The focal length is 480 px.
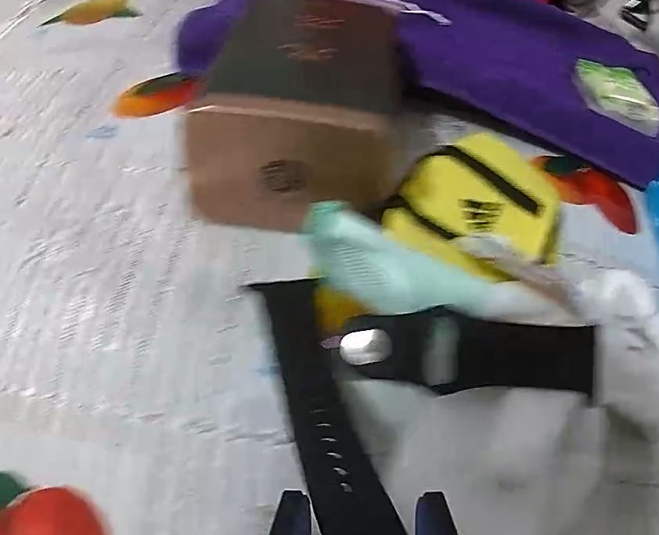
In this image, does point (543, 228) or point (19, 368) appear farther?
point (543, 228)

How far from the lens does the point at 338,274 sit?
149 mm

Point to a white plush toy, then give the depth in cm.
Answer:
(566, 436), 14.0 cm

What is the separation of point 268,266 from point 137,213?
0.226 feet

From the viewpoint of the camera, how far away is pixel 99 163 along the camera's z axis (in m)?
0.227

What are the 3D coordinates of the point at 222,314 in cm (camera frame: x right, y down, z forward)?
(-4.2, 1.7, 18.4)

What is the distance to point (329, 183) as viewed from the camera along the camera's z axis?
0.188 metres

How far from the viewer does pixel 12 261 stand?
0.615ft

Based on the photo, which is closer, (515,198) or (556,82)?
(515,198)

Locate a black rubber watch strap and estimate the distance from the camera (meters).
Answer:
[339, 467], 0.129 meters

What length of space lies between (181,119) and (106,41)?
20.8cm

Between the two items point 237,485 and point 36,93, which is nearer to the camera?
point 237,485

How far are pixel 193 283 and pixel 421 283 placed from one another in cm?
9.5

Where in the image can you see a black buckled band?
(448, 353)

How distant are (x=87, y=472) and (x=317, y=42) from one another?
0.193m

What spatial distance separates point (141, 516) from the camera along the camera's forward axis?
0.136 metres

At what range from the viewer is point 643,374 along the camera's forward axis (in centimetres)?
16.3

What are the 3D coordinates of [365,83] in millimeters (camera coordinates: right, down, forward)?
(13, -74, 182)

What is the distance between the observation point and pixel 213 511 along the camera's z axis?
0.141 meters

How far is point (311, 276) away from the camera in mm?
201
